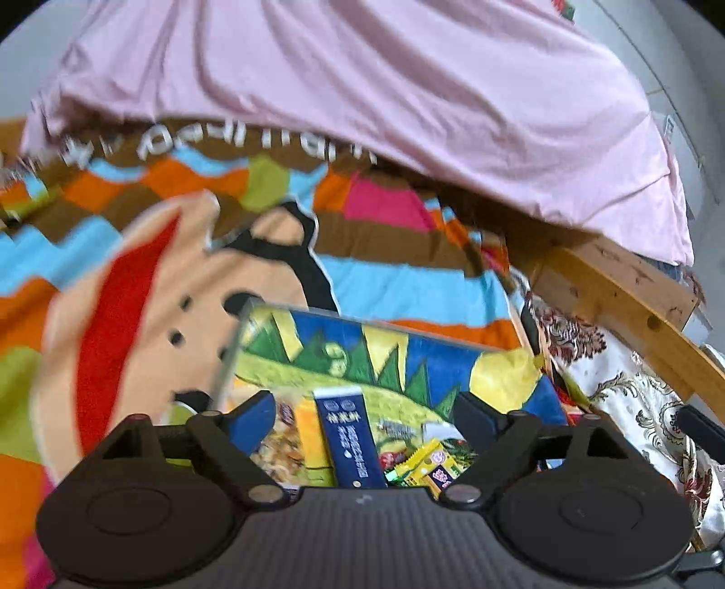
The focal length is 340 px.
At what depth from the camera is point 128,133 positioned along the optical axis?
0.402 metres

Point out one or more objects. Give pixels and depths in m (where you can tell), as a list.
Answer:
- bright cartoon blanket [135,281]: 0.243 m
- noodle pack [281,444]: 0.218 m
- dark blue packet [349,439]: 0.260 m
- see-through container [408,357]
- pink sheet [408,113]: 0.496 m
- yellow packet [426,466]: 0.241 m

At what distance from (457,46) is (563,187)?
0.339 m

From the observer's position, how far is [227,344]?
0.302 metres

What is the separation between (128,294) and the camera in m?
0.234

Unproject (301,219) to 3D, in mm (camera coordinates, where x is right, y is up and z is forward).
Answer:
(-80, 118, 400)

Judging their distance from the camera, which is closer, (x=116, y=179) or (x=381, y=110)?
(x=116, y=179)

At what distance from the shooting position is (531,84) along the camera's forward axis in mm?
461

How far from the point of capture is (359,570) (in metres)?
0.041

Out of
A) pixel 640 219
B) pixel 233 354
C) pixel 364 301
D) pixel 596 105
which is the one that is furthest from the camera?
pixel 640 219

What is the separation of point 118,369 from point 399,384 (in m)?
0.268

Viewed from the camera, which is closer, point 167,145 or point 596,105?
point 167,145

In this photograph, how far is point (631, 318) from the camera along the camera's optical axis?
45.7cm

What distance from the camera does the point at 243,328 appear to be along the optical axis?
30.3 centimetres

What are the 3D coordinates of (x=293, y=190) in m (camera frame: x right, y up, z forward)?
(-0.093, 0.161, 0.408)

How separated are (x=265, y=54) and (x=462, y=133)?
384mm

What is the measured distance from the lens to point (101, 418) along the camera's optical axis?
182mm

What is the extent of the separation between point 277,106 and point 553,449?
0.556 metres
